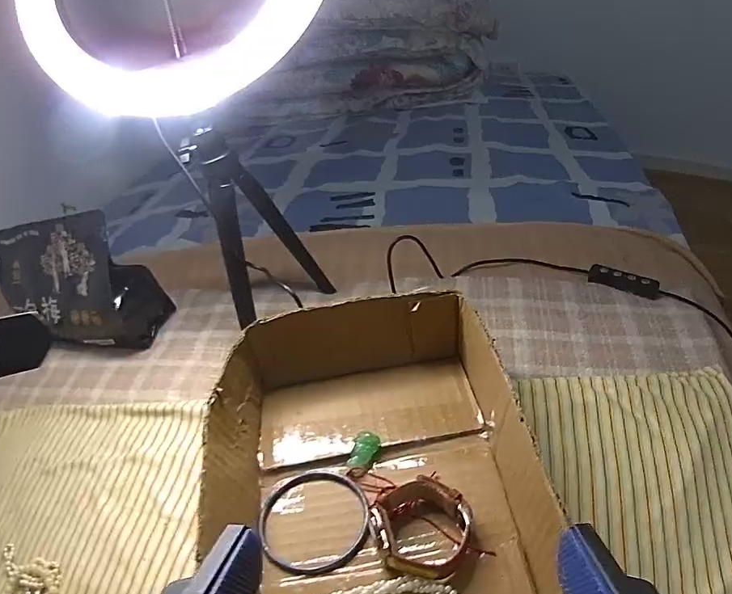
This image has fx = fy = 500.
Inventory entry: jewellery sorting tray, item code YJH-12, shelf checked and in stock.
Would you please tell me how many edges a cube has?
A cube has twelve edges.
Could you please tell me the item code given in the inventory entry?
YJH-12
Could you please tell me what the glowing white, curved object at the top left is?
It is a ring light.
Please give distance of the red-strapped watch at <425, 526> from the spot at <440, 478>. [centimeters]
3.6 cm.
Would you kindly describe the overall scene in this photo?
An open cardboard box holding a few pieces of jewellery sits on a surface covered with striped and checked cloths. Behind it are a lit lamp on a tripod, a dark printed pouch and a black cable. Further back is a blue patterned cover with folded bedding stacked on it.
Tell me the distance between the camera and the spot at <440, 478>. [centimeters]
29.1 cm.
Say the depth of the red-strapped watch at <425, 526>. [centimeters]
26.5 cm.
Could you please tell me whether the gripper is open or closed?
The gripper is open, with its two blue fingers set well apart.
